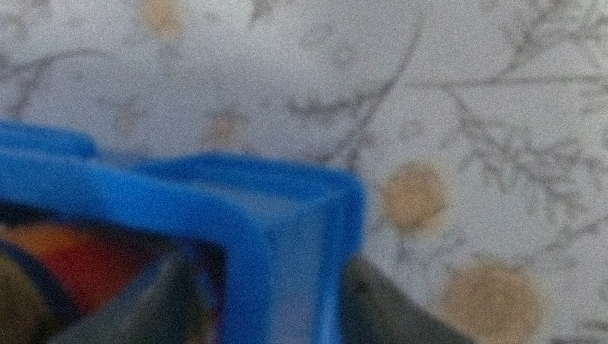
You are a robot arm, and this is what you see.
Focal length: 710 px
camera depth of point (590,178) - 7.7 inches
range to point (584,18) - 7.5 inches
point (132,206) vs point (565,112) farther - point (565,112)
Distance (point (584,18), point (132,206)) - 5.1 inches
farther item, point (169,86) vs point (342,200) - point (169,86)
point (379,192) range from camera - 8.6 inches
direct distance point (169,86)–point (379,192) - 3.2 inches
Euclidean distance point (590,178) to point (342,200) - 2.7 inches
